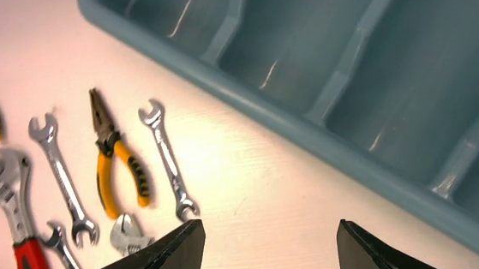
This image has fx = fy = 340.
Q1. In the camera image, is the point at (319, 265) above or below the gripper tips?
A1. In the camera image, the point at (319, 265) is below the gripper tips.

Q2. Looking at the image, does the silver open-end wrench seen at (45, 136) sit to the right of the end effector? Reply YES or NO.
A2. NO

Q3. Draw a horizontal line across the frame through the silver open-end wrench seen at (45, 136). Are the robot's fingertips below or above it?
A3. The robot's fingertips appear below the silver open-end wrench seen at (45, 136) in the frame.

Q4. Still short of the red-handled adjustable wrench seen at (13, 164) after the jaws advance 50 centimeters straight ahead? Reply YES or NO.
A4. NO

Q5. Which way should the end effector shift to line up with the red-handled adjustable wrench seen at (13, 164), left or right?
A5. To line up with the red-handled adjustable wrench seen at (13, 164), the gripper must shift left.

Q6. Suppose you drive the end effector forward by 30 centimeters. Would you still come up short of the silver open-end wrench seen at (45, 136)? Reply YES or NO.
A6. NO

